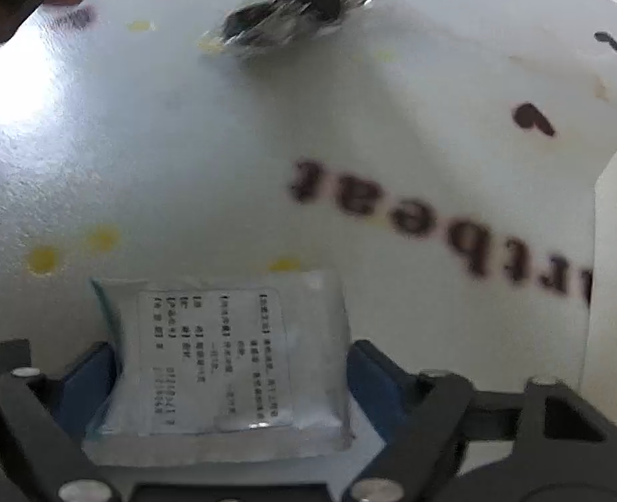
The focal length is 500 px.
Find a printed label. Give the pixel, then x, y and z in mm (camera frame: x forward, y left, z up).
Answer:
(225, 359), at (128, 21, -29)

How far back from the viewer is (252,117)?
0.797ft

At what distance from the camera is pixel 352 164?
0.233 meters

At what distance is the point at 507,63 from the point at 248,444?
0.288m

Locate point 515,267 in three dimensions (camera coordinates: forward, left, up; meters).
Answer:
(0.212, -0.094, -0.008)

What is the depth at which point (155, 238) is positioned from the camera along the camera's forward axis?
200 millimetres

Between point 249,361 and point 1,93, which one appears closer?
point 249,361

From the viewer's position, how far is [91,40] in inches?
10.62

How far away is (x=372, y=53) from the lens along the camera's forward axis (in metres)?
0.284

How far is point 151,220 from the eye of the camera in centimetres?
20.5

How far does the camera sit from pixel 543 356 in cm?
19.0

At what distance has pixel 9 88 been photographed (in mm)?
242

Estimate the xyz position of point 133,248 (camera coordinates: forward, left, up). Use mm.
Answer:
(196, 72, 1)

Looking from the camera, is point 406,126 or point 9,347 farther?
point 406,126

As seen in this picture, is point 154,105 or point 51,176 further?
point 154,105

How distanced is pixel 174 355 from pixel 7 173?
0.153 metres

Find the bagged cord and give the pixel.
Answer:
(292, 15)

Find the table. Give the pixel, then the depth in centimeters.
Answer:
(158, 138), 23.0 centimeters

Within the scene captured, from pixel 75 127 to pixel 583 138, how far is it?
0.958 ft

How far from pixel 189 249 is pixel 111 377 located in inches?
3.28
